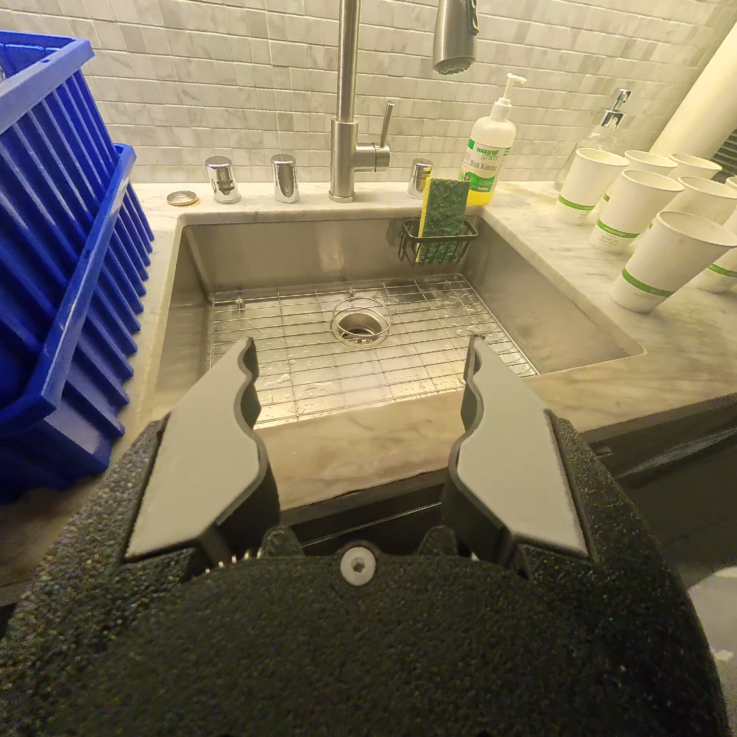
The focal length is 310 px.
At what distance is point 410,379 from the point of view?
55.0cm

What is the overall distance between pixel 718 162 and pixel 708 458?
29.78 inches

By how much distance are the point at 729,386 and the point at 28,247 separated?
2.180 ft

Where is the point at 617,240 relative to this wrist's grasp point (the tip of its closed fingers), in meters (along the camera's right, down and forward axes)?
(0.434, -0.209, 0.386)

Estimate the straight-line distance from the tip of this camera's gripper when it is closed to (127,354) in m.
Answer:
0.28

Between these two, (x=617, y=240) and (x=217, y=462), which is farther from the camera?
(x=617, y=240)

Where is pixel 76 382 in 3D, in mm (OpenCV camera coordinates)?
(-199, 9, 211)

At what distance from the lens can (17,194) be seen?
7.57 inches

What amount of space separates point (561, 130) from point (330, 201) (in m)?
0.56

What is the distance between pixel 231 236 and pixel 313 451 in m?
0.46

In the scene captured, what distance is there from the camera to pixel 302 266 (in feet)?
2.08

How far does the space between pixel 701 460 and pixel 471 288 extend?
834 millimetres

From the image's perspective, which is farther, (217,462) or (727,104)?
(727,104)

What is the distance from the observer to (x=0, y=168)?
182mm

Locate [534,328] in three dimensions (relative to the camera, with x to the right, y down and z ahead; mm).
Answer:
(304, -73, 566)

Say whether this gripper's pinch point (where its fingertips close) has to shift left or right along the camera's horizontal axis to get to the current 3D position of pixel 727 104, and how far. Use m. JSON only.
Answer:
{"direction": "right", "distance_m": 0.696}

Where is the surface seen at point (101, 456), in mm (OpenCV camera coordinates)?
(-198, 66, 229)

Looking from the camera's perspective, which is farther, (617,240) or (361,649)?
(617,240)

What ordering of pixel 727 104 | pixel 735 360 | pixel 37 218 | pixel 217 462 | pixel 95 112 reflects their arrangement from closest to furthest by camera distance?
1. pixel 217 462
2. pixel 37 218
3. pixel 95 112
4. pixel 735 360
5. pixel 727 104

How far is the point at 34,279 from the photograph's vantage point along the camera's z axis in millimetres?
194

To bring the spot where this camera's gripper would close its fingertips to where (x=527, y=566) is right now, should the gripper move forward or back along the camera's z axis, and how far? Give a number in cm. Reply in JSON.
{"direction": "back", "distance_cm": 9.6}

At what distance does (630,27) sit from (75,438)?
3.416ft

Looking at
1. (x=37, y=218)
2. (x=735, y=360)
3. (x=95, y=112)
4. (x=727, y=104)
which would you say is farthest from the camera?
(x=727, y=104)

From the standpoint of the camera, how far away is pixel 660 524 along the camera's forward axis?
112.3 centimetres

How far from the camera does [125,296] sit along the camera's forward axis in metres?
0.32

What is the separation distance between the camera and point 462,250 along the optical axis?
0.66m

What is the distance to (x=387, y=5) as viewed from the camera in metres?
0.47
